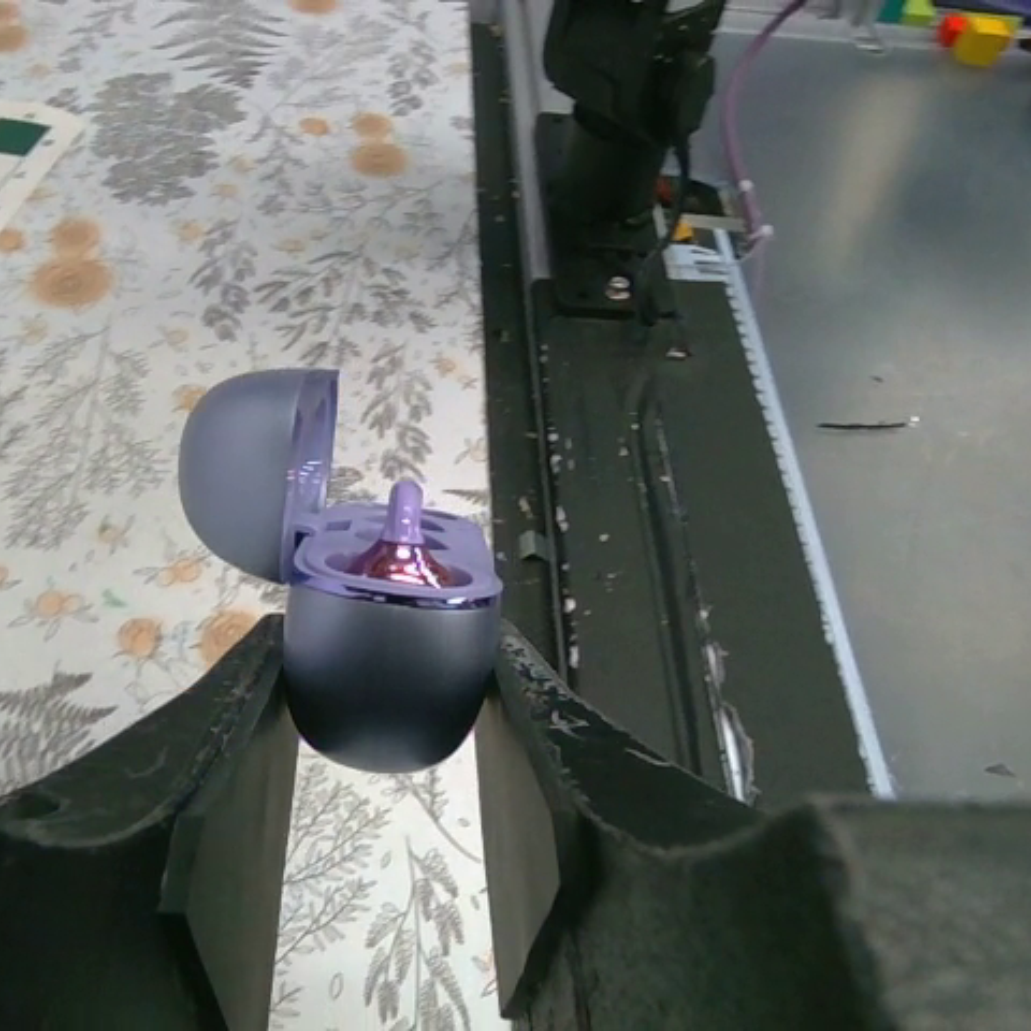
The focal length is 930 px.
To pick up the lid at <258, 430>, how wide is it across?
(1) 1.5 inches
(2) 0.7 inches
Answer: (2) 0.7 inches
Please report the distance between the lens and the lid at <258, 430>.
(1) 1.7 inches
(2) 6.7 inches
(3) 2.7 inches
(4) 4.3 inches
Answer: (4) 4.3 inches
In the actual world, the lid at <258, 430> is how far from the lilac charging case at <391, 632>?
(1) 0.7 inches
(2) 1.1 inches
Answer: (2) 1.1 inches
